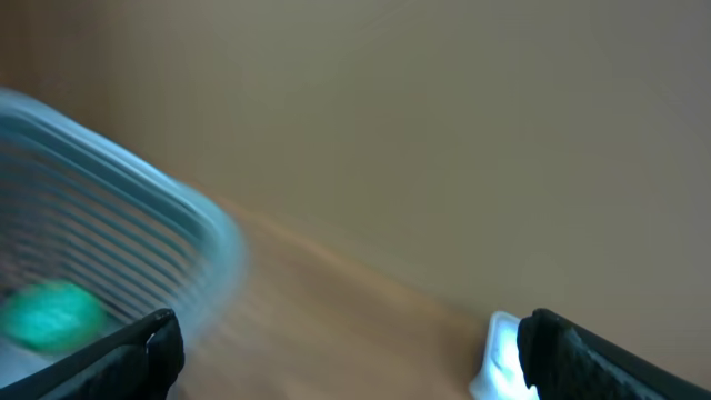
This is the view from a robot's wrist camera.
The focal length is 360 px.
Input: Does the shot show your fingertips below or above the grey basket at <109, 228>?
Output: below
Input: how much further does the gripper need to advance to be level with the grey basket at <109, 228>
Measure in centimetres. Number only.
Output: 22.8
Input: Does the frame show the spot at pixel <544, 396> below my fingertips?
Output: yes
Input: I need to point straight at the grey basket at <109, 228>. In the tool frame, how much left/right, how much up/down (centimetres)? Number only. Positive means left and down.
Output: 24.0, 10.4
